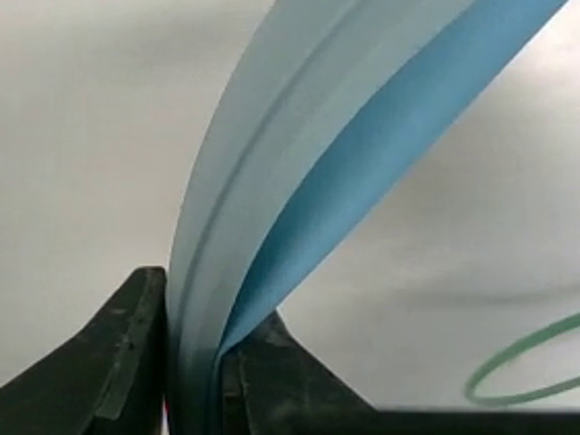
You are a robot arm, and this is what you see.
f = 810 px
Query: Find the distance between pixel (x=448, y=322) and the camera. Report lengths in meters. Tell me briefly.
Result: Looking through the camera, pixel (x=448, y=322) is about 0.349 meters away.
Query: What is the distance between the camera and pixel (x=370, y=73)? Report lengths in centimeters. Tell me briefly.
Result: In camera coordinates, pixel (x=370, y=73) has a depth of 9.2 centimeters.
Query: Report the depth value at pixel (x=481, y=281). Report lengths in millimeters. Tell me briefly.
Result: From the lens, pixel (x=481, y=281) is about 347 millimeters away.
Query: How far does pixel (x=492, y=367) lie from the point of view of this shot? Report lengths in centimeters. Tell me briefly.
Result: Pixel (x=492, y=367) is at a depth of 35.2 centimeters.
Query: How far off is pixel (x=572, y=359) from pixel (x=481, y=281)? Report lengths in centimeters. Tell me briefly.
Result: Measured point to point, pixel (x=481, y=281) and pixel (x=572, y=359) are 5.2 centimeters apart.
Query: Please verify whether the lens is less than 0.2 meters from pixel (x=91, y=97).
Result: Nope
